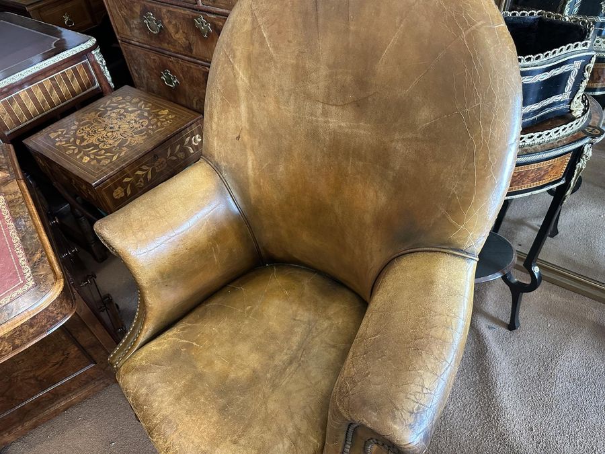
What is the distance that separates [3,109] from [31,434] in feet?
3.91

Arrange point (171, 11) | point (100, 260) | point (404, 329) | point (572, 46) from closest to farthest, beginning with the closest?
point (404, 329) < point (572, 46) < point (171, 11) < point (100, 260)

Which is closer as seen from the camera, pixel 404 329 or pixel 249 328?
pixel 404 329

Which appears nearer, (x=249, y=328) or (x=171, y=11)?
(x=249, y=328)

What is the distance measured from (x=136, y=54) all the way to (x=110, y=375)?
142 centimetres

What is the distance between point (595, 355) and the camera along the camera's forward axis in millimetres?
1455

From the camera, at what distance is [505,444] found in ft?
4.16

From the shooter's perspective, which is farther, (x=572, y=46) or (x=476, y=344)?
(x=476, y=344)

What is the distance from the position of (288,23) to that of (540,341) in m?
1.36

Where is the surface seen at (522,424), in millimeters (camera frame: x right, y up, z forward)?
(679, -608, 1307)

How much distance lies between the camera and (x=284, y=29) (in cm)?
88

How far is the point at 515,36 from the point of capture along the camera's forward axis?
3.76 ft

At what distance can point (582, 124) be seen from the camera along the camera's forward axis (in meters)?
1.08

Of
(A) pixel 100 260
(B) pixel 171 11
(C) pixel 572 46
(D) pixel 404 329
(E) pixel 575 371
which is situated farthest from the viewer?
(A) pixel 100 260

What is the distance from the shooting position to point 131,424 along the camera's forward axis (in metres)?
1.42

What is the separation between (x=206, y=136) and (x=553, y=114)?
875 mm

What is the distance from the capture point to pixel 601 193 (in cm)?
164

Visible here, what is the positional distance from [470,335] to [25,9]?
285cm

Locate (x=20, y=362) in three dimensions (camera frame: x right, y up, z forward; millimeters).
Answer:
(-818, -394, 1229)

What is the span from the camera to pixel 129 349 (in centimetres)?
99

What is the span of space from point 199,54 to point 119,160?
58 cm

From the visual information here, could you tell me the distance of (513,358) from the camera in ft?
4.82

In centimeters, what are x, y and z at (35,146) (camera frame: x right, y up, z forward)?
(-99, 30, 158)
